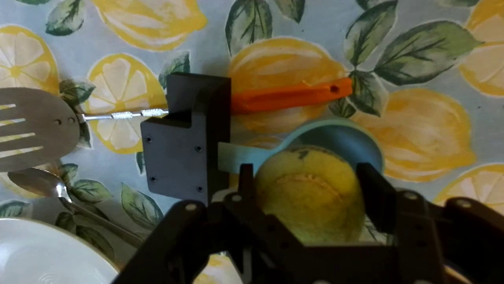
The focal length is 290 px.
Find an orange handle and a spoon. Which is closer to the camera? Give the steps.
Orange handle: pixel (272, 99), depth ≈ 20.2 cm
Spoon: pixel (32, 178), depth ≈ 25.1 cm
Comparison: 20.2 < 25.1
Closer to the camera: orange handle
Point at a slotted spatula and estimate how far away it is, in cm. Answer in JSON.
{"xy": [48, 128], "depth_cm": 23.9}
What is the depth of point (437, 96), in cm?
19.5
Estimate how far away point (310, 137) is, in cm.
18.0
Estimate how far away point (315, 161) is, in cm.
14.5
